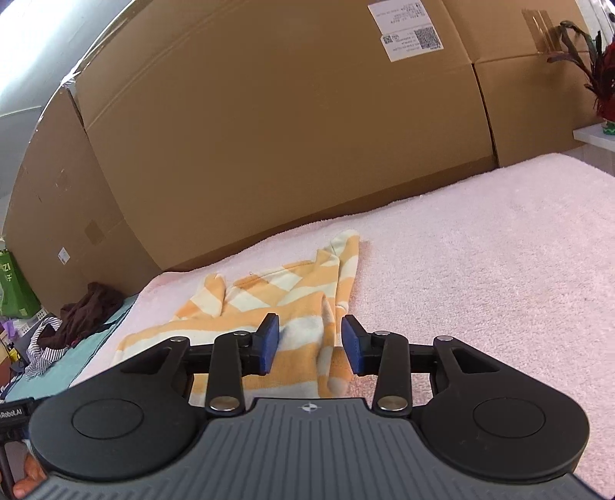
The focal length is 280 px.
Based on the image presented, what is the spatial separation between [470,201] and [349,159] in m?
0.179

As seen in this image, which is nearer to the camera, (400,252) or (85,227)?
(400,252)

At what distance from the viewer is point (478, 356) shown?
72mm

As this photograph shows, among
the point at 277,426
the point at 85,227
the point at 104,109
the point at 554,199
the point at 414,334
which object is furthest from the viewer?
the point at 85,227

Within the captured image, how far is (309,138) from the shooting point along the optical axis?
1.287ft

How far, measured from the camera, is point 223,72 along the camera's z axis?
0.353 metres

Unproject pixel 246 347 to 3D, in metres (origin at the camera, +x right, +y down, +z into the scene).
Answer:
(-0.023, 0.034, 0.096)

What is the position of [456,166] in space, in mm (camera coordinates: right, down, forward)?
(212, -123, 373)

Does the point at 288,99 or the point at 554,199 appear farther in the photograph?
the point at 288,99

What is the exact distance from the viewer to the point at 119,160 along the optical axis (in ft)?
1.508

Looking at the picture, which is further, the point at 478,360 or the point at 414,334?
the point at 414,334

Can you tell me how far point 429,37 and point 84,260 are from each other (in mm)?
939

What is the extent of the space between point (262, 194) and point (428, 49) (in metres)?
0.337

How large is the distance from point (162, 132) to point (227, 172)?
0.146m

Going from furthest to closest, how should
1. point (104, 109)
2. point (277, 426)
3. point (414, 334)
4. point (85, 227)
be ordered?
point (85, 227)
point (104, 109)
point (414, 334)
point (277, 426)

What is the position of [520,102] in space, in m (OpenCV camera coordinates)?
(0.304, -0.215, 0.294)

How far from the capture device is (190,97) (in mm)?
381

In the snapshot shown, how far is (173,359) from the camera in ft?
0.239

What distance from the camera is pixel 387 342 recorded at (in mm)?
92

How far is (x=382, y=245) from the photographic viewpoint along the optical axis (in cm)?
33.8

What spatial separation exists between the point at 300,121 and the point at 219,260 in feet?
1.042

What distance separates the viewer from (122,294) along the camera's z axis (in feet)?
2.242

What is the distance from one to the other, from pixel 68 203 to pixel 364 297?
76.6 cm
